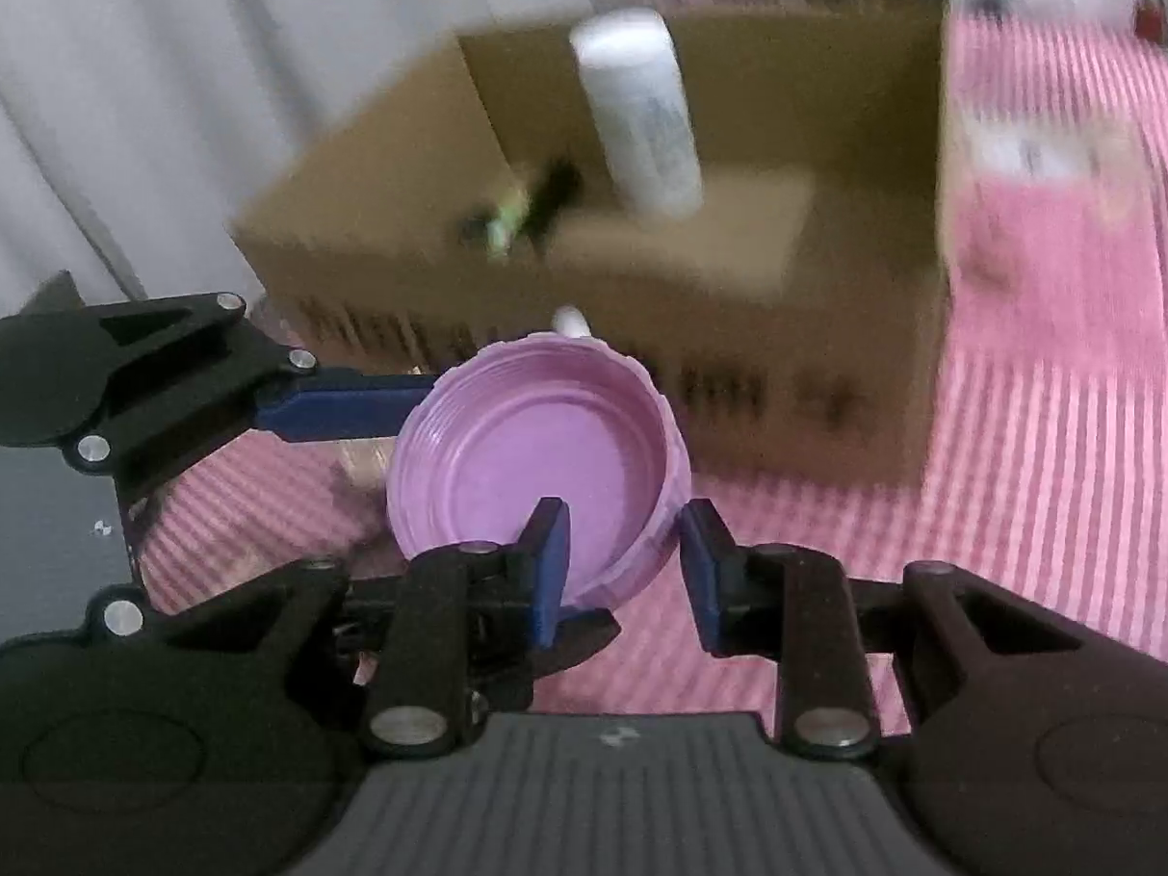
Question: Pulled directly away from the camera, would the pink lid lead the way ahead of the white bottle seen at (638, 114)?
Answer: no

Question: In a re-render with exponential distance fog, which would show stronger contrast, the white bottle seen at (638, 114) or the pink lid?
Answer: the pink lid

